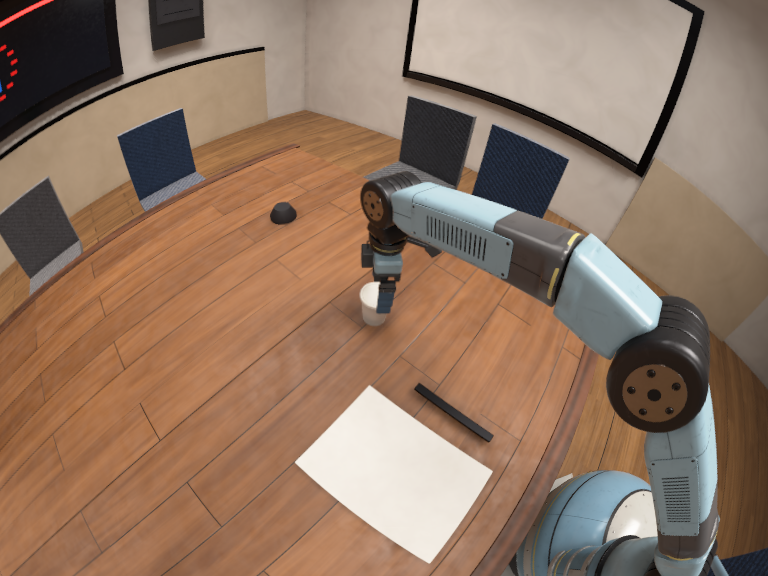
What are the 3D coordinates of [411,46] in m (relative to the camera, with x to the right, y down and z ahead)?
(0.307, -2.695, 2.647)

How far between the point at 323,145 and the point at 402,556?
12.127 feet

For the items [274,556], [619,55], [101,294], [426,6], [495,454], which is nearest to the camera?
[274,556]

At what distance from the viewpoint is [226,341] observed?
693 mm

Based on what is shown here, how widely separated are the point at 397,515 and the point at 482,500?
181mm

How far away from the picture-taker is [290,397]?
2.046ft

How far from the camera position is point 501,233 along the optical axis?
30.6 centimetres

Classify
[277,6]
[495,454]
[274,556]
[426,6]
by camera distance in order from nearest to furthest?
1. [274,556]
2. [495,454]
3. [426,6]
4. [277,6]

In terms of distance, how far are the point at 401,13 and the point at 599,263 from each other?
3.802 metres

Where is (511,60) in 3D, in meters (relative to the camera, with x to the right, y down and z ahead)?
(1.203, -2.147, 2.136)

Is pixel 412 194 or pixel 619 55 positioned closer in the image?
pixel 412 194

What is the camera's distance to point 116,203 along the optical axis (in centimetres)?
232.9

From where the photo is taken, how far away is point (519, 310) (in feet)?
2.816

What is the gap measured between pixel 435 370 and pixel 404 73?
348.6cm

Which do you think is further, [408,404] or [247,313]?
[247,313]

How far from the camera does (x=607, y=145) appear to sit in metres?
2.029

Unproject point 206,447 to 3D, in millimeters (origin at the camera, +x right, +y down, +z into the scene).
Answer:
(-380, 342, 513)

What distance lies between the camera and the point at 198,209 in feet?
3.434

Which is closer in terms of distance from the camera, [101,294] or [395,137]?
[101,294]

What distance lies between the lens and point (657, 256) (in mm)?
2174

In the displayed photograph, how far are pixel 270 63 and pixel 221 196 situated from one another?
3.680 metres

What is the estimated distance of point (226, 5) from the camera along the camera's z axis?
221.9cm

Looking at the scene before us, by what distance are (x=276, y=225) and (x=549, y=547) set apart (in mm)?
1337
